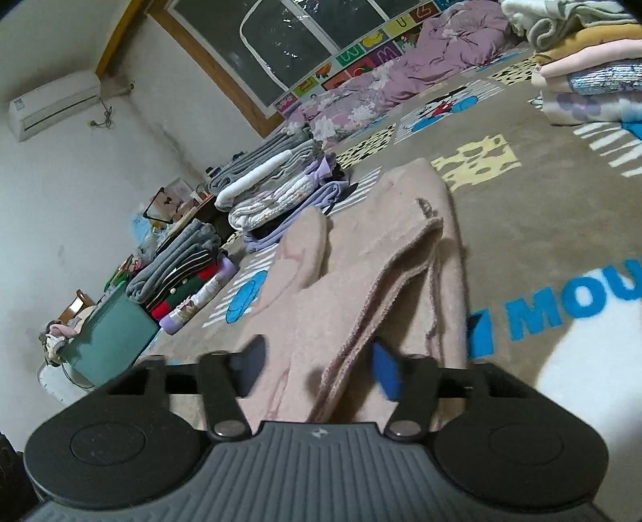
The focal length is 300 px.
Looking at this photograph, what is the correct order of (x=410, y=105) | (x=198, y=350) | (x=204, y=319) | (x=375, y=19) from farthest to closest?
(x=375, y=19) > (x=410, y=105) > (x=204, y=319) > (x=198, y=350)

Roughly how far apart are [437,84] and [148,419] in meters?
1.356

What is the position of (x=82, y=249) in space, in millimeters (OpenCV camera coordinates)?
(-1424, -131, 1402)

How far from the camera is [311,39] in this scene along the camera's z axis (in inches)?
53.60

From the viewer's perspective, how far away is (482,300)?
0.167 meters

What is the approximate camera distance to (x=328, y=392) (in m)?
0.138

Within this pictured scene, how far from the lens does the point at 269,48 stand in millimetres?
1455

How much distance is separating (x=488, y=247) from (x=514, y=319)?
73 millimetres

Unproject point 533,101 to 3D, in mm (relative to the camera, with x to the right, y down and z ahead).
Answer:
(337, -265, 319)

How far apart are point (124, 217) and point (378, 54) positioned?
1849mm

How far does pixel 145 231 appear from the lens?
166.6cm

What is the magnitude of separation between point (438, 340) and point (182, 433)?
0.128 meters

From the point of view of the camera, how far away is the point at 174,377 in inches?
3.07

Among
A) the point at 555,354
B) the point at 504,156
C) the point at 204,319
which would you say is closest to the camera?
the point at 555,354

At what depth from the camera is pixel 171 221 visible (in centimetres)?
181.5

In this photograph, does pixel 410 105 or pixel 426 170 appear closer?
pixel 426 170

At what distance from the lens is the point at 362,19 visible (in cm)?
119.4

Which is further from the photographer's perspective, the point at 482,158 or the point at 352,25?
the point at 352,25

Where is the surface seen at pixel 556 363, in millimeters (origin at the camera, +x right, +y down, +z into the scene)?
(114, 44, 104)

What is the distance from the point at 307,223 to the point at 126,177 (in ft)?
6.530

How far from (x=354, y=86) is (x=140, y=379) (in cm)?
165.3

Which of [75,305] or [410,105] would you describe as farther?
[75,305]

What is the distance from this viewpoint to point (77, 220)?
55.30 inches
